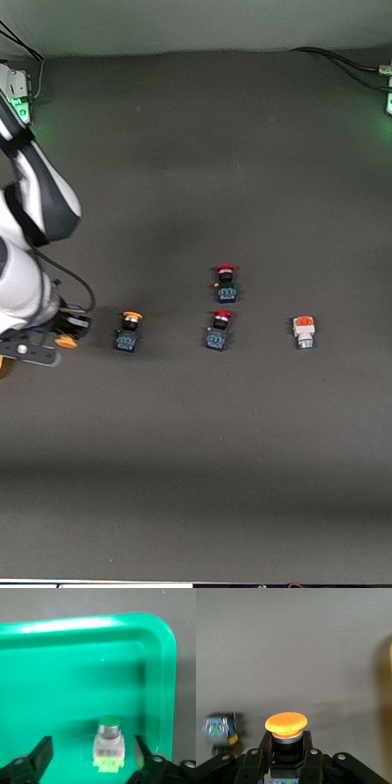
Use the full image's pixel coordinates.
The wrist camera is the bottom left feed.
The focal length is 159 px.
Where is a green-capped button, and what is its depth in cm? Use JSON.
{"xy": [110, 745], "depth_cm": 18.7}
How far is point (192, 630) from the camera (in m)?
0.175
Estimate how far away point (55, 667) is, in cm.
19.1
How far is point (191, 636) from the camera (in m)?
0.177
